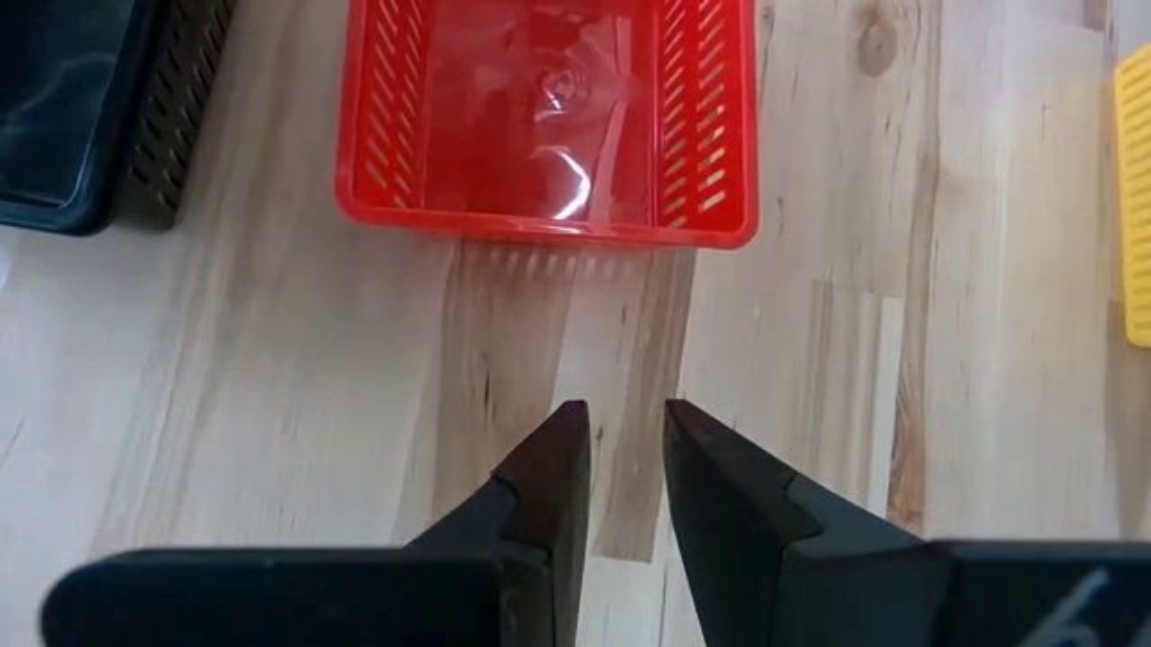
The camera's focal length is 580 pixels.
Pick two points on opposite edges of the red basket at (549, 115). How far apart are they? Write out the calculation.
Real span ≈ 11.2 cm
Edges: (340, 124), (754, 124)
Apparent span = 754 − 340 = 414 px
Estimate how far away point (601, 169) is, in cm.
21.7
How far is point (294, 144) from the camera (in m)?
0.203
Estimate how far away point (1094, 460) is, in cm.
23.2
